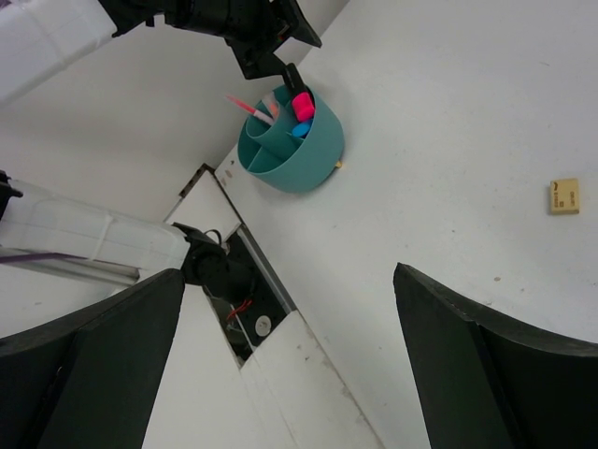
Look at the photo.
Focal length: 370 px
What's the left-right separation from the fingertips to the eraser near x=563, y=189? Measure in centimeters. 26.1 centimeters right.
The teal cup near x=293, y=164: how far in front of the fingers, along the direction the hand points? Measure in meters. 0.298 meters.
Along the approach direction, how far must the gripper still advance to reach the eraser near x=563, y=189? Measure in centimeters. 17.2 centimeters.
